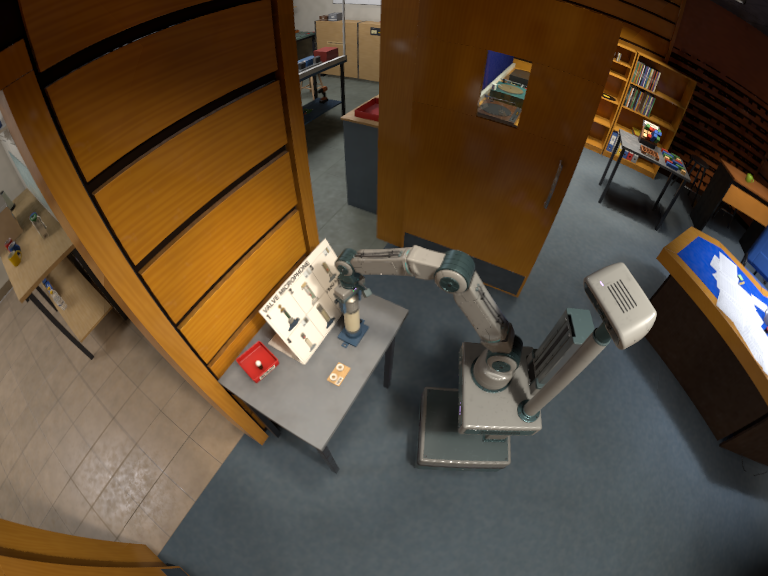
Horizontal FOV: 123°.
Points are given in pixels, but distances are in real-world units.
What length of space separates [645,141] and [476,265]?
266.9cm

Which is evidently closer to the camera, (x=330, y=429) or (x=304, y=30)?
(x=330, y=429)

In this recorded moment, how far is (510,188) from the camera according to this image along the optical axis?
2013mm

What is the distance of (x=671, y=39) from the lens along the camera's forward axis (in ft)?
9.24

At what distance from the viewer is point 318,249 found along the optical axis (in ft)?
4.62

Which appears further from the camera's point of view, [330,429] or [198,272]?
[330,429]

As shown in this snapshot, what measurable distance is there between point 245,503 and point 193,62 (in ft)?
6.78

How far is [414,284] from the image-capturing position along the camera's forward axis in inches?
106.32

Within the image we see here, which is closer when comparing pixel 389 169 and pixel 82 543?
pixel 82 543

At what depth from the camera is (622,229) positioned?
10.712 feet

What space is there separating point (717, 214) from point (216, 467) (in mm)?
6875

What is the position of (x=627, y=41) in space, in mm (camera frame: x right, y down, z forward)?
(3343, -3384, 3251)

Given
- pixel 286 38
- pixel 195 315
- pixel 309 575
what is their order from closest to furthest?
pixel 286 38, pixel 195 315, pixel 309 575

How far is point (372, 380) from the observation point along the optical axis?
2201mm

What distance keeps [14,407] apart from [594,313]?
503.1 cm

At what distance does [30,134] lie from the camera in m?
0.39

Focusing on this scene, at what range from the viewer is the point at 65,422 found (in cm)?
178.7

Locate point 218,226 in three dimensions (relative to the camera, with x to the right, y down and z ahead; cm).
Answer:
(-52.2, -19.4, 103.1)

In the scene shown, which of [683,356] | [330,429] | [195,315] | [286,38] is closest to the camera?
[286,38]

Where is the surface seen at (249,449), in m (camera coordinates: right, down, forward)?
(-0.802, 0.963, 1.875)

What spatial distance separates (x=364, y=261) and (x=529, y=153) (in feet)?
4.36

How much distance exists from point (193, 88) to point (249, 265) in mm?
685

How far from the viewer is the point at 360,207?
3235mm
